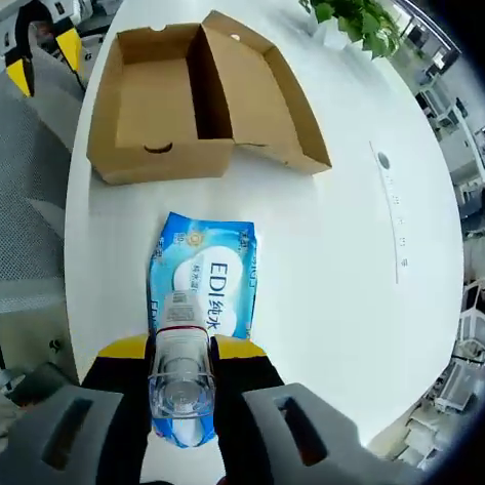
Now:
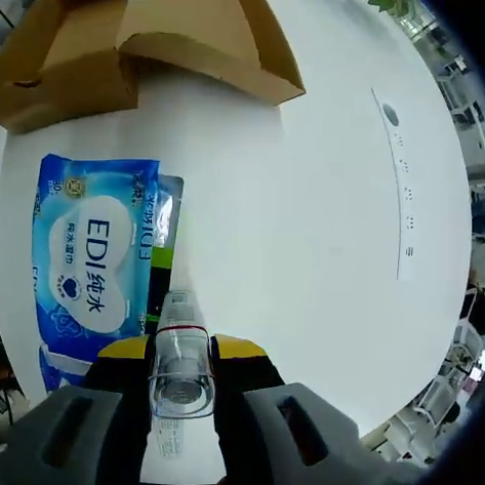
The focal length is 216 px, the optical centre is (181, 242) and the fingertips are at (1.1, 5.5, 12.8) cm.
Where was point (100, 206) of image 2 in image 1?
[219, 253]
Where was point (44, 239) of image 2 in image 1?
[167, 278]
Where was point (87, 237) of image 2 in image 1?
[210, 275]
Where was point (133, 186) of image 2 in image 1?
[239, 239]
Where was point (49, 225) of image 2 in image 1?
[173, 266]
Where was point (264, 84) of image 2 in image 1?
[312, 167]
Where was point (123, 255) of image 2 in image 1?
[236, 287]
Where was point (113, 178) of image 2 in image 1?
[225, 234]
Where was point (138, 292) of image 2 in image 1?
[246, 313]
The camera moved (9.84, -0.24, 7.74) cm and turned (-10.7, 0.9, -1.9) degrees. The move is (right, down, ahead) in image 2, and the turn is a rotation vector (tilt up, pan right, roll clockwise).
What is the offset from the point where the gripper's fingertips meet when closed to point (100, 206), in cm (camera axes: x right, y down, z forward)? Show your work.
Same point in image 1: (219, 253)
Lens distortion: small
With the camera's turn undone = (219, 253) rotated by (10.7, -0.9, 1.9) degrees = (216, 214)
Parallax in x = 216 - 100 = 116 px
Pixels from centre = 216 - 181 = 35 px
Depth = (focal length * move right - pixels from centre * move ahead) / parallax = (216 * 9.84 - 35 * 7.74) / 116 = (2125.44 - 270.9) / 116 = 1854.54 / 116 = 16.0 cm
Right of the camera: about -6.3 cm
Down from the camera: about -2.8 cm
Offset = (right, down, depth) - fingertips = (-6.3, -2.8, 16.0) - (1.1, 5.5, 12.8) = (-7.4, -8.3, 3.2) cm
Would closing now pinch that exact spot? no
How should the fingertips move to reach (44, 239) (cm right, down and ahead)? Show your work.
Same point in image 1: (167, 278)
Lens distortion: too large to triangulate
Estimated depth: about 16.0 cm
Right of the camera: about -11.8 cm
Down from the camera: about -0.3 cm
Offset = (right, down, depth) - fingertips = (-11.8, -0.3, 16.0) - (1.1, 5.5, 12.8) = (-12.9, -5.8, 3.2) cm
Would closing now pinch that exact spot? no
